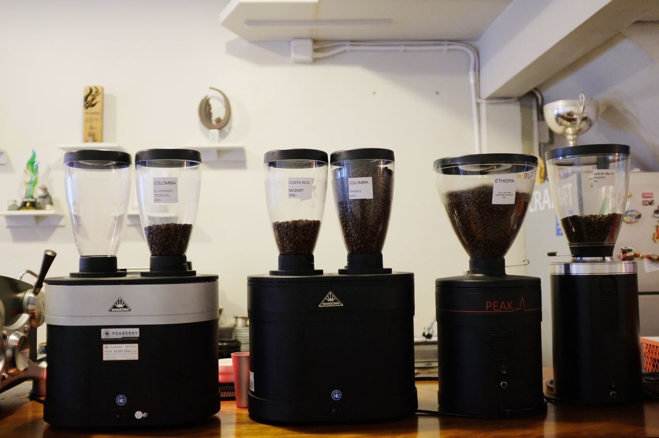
The length of the black coffee grinder at (132, 310) is about 2 feet.
